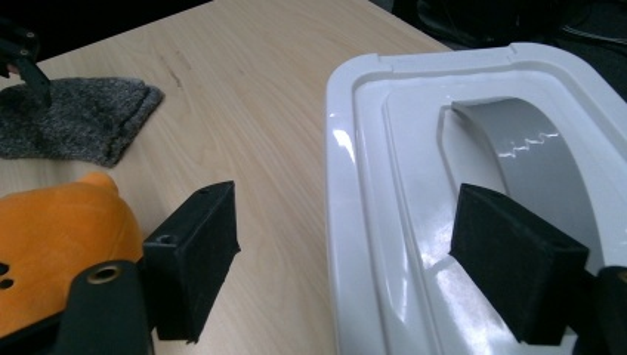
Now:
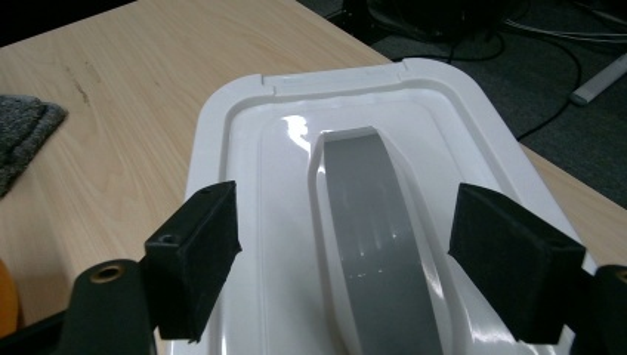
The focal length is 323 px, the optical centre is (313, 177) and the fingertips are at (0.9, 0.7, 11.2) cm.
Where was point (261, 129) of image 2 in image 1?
[382, 100]
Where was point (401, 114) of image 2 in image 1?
[515, 91]
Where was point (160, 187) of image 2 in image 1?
[250, 162]
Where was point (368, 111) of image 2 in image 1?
[482, 88]
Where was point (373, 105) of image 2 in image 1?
[486, 83]
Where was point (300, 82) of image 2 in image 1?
[413, 61]
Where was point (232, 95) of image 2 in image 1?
[355, 70]
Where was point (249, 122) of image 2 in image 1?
[370, 94]
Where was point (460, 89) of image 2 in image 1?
[573, 70]
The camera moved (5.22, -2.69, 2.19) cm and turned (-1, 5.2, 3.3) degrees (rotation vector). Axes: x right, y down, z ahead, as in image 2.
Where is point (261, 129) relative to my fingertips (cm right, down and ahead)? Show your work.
In image 1: (382, 100)
Lens distortion: small
Corrected for the turn = (382, 100) rotated by (1, -5.2, -3.3) degrees = (347, 92)
Shift in x = 347 - 261 = 86 px
Pixels from centre = 347 - 313 = 34 px
Depth = (focal length * move right - pixels from centre * move ahead) / shift = (323 * 5.22 - 34 * 2.19) / 86 = (1686.06 - 74.46) / 86 = 1611.6 / 86 = 18.7 cm
Right of the camera = (x - centre x) * depth / focal length = (261 - 313) * 18.7 / 323 = -3.0 cm
Down from the camera = (y - centre y) * depth / focal length = (129 - 177) * 18.7 / 323 = -2.8 cm
From the fingertips = (right, down, depth) - fingertips = (-3.0, -2.8, 18.7) - (0.9, 0.7, 11.2) = (-3.9, -3.5, 7.5) cm
Between the fingers? no
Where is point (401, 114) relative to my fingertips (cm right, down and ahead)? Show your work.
In image 1: (515, 91)
Lens distortion: small
Corrected for the turn = (515, 91) rotated by (1, -5.2, -3.3) degrees = (472, 79)
Shift in x = 472 - 401 = 71 px
Pixels from centre = 472 - 313 = 159 px
Depth = (focal length * move right - pixels from centre * move ahead) / shift = (323 * 5.22 - 159 * 2.19) / 71 = (1686.06 - 348.21) / 71 = 1337.85 / 71 = 18.8 cm
Right of the camera = (x - centre x) * depth / focal length = (401 - 313) * 18.8 / 323 = 5.1 cm
Down from the camera = (y - centre y) * depth / focal length = (114 - 177) * 18.8 / 323 = -3.7 cm
From the fingertips = (right, down, depth) - fingertips = (5.1, -3.7, 18.8) - (0.9, 0.7, 11.2) = (4.2, -4.4, 7.6) cm
Between the fingers? no
